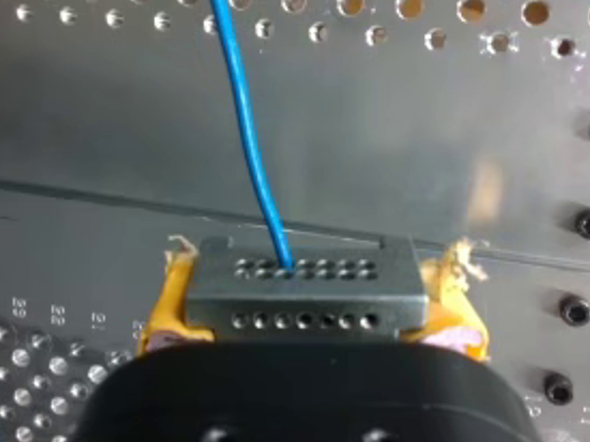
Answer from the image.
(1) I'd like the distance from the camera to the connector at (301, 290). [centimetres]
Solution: Close to 11.3 centimetres.
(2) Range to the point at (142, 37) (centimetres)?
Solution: It's roughly 24.5 centimetres from the lens.
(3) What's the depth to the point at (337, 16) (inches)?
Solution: Looks like 8.8 inches.
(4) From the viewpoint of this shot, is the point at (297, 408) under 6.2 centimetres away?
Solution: no
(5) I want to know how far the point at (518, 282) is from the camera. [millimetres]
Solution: Maybe 225 millimetres.
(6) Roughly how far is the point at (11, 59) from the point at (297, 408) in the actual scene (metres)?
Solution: Around 0.236 metres, point to point.
